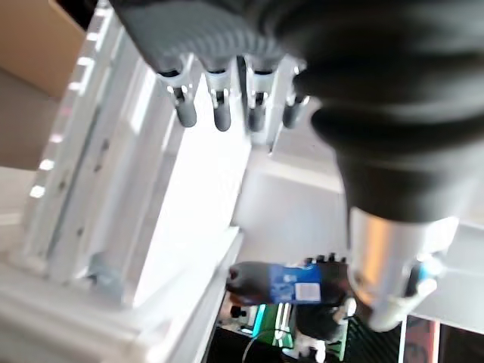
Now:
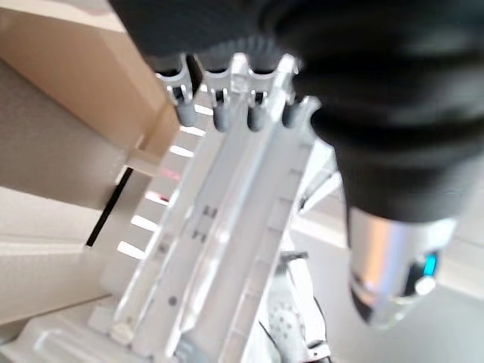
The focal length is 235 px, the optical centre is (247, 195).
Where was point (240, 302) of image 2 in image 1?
[140, 226]
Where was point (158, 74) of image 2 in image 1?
on the gripper
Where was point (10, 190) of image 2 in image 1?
out of view
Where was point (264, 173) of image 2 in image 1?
[160, 97]
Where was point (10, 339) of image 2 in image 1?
out of view
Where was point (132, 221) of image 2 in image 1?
[42, 166]
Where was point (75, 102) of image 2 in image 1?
[11, 60]
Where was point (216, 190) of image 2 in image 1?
[113, 122]
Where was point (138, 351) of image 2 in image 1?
[55, 278]
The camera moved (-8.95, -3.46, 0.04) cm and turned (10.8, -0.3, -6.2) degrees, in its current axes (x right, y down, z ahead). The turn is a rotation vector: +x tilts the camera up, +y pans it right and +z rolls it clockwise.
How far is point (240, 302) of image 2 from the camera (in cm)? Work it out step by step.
In image 1: (140, 226)
Lens distortion: small
With the camera's turn undone = (140, 226) rotated by (-10.8, 0.3, 6.2) degrees = (132, 260)
Shift in x = 132 - 240 = -108 px
Pixels from centre = 132 - 247 = -115 px
Depth = (focal length * move right - pixels from centre * move ahead) / shift = (235 * (-8.95) - (-115) * 0.04) / (-108) = (-2103.25 - (-4.6)) / (-108) = -2098.65 / (-108) = 19.4 cm
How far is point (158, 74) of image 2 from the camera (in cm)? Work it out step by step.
In image 1: it moves with the camera, so can't triangulate
Depth ~ 11.2 cm
